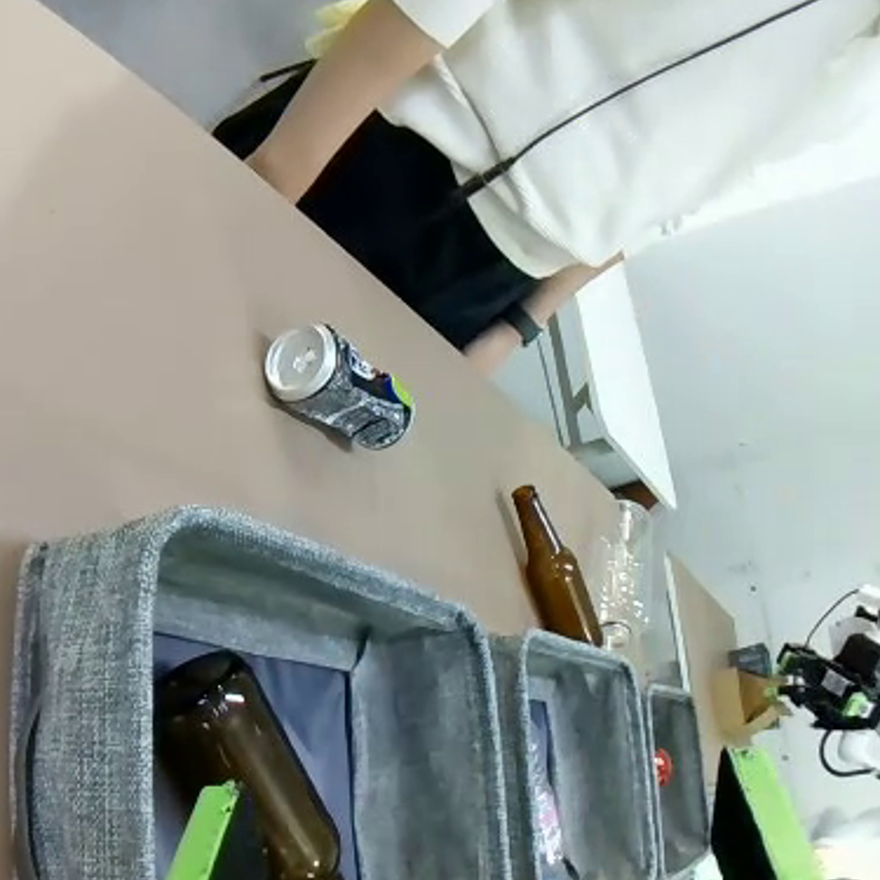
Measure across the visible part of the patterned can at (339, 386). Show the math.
Real size ~ 5.1 cm
Endpoints: (311, 420), (362, 359)
Size in pixels = sqrt((362 - 311)**2 + (420 - 359)**2) = 80 px
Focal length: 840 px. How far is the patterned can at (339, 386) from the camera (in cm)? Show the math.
Depth = focal length * real size / size in pixels = 840 * 5.1 / 80 = 53.5 cm
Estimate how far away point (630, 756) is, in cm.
78.9
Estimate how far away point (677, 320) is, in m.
3.343
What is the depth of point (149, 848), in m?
0.254
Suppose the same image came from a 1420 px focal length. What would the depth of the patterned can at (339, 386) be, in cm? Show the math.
Depth = focal length * real size / size in pixels = 1420 * 5.1 / 80 = 90.5 cm
